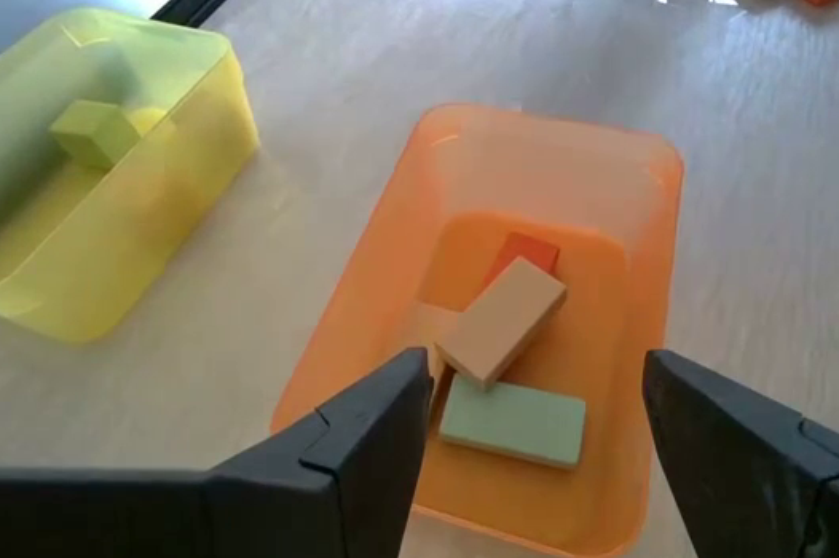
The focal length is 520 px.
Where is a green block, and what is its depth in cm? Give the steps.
Location: (514, 421)
Endpoints: (447, 404), (582, 436)
Span in pixels = √((582 − 447)² + (436 − 404)²) = 139 px
True span ≈ 5.9 cm
Distance from the camera = focal length × true span / span in pixels = 520 × 5.9 / 139 = 22.1 cm
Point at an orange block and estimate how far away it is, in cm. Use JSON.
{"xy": [522, 246], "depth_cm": 27.2}
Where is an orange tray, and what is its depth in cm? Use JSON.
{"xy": [504, 171], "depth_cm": 27.4}
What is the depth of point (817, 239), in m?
0.287
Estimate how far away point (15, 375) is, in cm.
26.1
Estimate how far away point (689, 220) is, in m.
0.297
